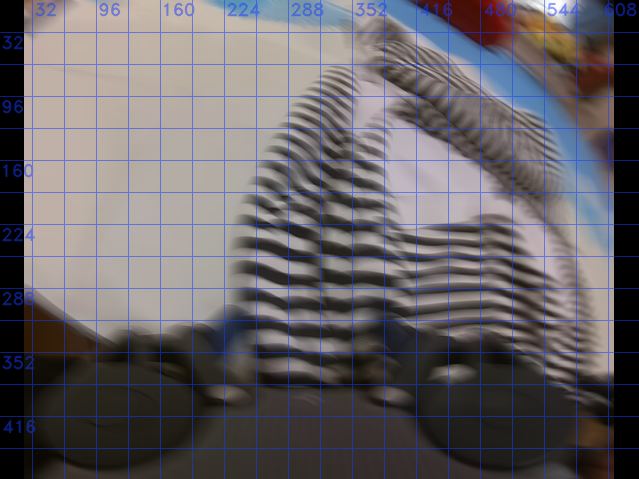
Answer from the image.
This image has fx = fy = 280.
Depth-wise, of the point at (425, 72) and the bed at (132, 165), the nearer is the bed at (132, 165).
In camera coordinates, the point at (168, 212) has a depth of 0.166 meters.
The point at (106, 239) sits 0.145 meters from the camera.
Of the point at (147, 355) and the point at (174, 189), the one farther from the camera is the point at (174, 189).
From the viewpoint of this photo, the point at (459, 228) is 0.227 meters away.
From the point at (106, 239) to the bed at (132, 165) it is 0.060 meters.
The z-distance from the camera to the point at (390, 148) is 0.237 meters.
